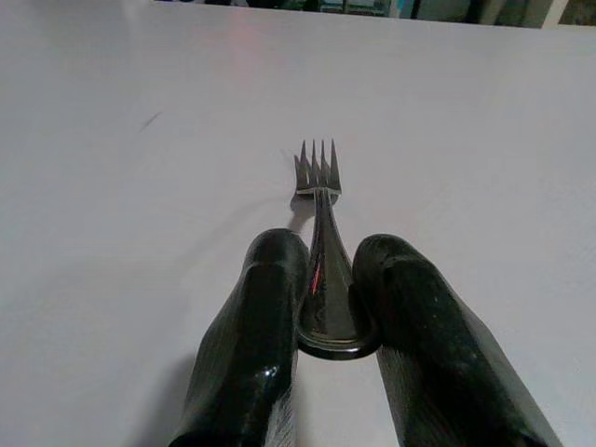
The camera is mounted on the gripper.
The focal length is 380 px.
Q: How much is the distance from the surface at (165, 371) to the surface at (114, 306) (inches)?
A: 1.4 inches
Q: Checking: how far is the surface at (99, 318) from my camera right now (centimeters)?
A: 13.4 centimeters
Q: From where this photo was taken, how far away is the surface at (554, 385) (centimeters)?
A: 12.7 centimeters
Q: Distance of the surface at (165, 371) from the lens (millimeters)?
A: 121 millimeters
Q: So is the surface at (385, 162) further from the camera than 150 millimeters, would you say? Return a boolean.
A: true
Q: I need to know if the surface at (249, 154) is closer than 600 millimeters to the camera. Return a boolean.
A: true
